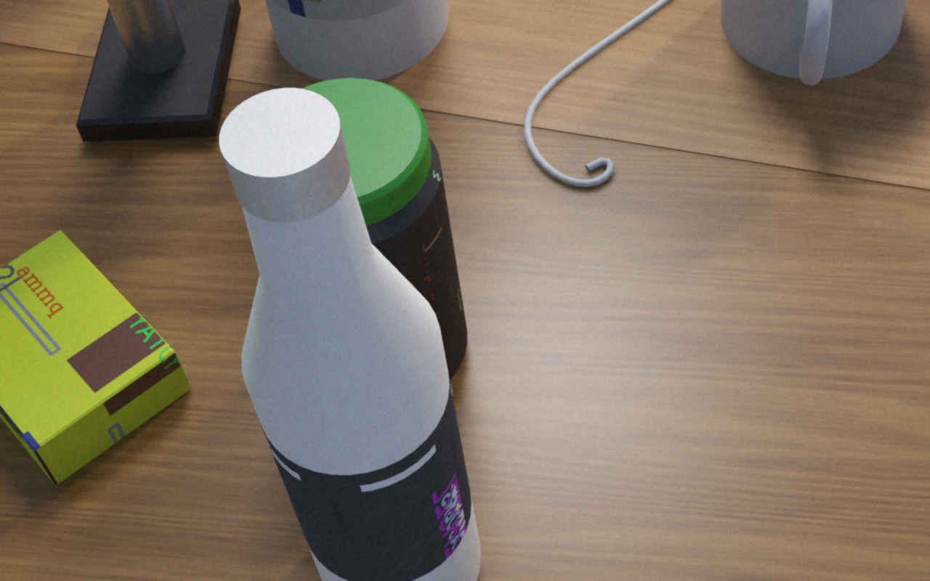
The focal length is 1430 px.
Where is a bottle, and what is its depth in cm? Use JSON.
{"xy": [344, 359], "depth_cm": 39.3}
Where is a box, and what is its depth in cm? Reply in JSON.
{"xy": [75, 359], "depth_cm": 57.0}
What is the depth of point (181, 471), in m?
0.566
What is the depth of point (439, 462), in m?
0.445
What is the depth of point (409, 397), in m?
0.409
